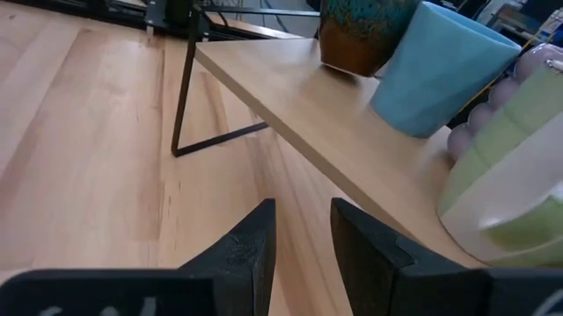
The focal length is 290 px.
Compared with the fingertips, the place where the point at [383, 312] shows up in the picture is lower.
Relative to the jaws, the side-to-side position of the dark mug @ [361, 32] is 6.5 centimetres to the right.
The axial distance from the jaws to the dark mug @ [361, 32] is 19.3 centimetres.
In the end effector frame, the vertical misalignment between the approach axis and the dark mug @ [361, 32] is 7.5 centimetres up.
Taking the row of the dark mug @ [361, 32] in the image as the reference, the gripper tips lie below it.
